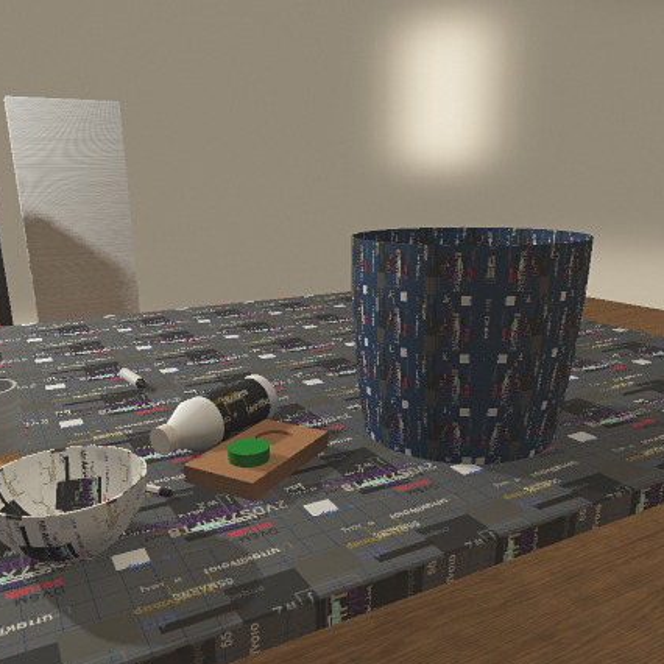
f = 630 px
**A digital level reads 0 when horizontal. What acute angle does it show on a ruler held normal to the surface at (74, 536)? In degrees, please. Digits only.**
21

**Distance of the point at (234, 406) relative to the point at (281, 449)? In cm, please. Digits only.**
8.8

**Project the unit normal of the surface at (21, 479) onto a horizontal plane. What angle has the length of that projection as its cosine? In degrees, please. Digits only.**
15

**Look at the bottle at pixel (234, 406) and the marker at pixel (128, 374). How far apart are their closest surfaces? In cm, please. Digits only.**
17.9

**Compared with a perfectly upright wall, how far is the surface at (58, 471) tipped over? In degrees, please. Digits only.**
18

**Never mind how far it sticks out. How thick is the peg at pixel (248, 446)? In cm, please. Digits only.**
4.2

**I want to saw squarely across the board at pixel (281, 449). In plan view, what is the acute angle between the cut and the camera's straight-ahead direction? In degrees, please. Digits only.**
62

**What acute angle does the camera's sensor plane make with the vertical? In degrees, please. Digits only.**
13

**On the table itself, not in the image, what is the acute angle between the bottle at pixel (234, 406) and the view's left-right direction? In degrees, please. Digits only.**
58

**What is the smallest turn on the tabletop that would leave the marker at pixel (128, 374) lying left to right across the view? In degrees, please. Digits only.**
52

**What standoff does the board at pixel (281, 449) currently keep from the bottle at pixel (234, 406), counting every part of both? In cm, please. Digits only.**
0.8

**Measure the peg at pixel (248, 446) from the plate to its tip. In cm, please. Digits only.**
1.4

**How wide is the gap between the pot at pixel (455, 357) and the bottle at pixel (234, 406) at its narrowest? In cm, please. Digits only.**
10.0

